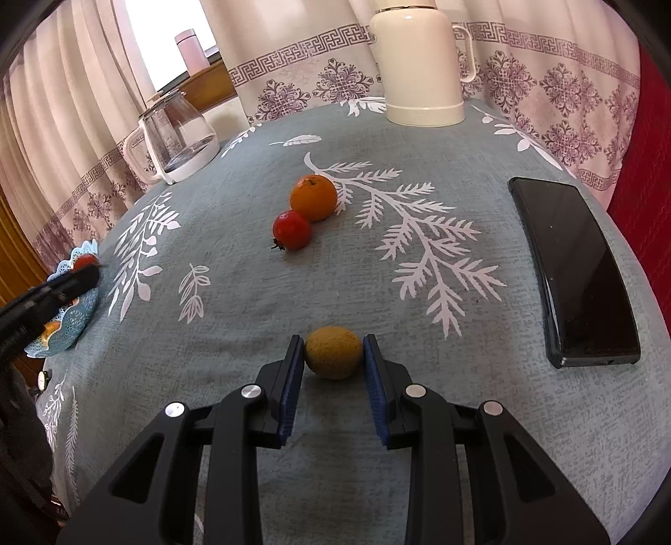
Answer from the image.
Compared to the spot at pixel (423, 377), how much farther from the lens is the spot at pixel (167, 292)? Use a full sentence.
The depth of the spot at pixel (167, 292) exceeds that of the spot at pixel (423, 377) by 9.9cm.
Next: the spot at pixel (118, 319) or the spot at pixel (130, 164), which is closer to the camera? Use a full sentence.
For the spot at pixel (118, 319) versus the spot at pixel (130, 164), closer to the camera is the spot at pixel (118, 319).
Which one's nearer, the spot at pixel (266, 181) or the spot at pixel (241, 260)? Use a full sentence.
Measured from the camera, the closer of the spot at pixel (266, 181) and the spot at pixel (241, 260) is the spot at pixel (241, 260).
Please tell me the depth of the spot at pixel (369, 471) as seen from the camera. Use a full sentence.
The estimated depth of the spot at pixel (369, 471) from the camera is 8.7cm.
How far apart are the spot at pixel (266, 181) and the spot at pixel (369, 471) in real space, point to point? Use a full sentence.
The direct distance between the spot at pixel (266, 181) and the spot at pixel (369, 471) works out to 29.6cm.
